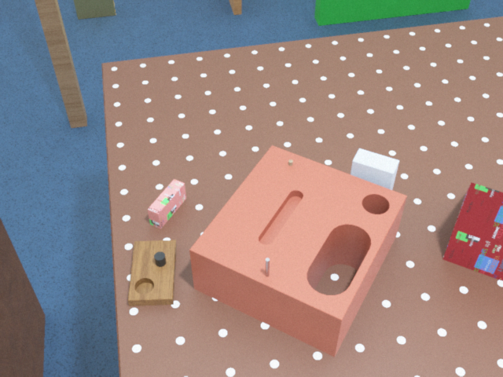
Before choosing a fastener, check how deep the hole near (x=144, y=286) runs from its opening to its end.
roughly 1.0 centimetres
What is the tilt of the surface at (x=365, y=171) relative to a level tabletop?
roughly 90°
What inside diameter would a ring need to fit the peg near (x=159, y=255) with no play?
roughly 1.3 centimetres
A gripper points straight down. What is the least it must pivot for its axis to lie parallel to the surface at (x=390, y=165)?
roughly 90°
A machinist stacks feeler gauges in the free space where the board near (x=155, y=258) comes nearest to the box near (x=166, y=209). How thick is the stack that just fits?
roughly 2.8 centimetres
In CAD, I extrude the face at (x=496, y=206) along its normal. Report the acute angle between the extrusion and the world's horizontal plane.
roughly 0°
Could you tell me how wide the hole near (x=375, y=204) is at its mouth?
roughly 3.3 centimetres
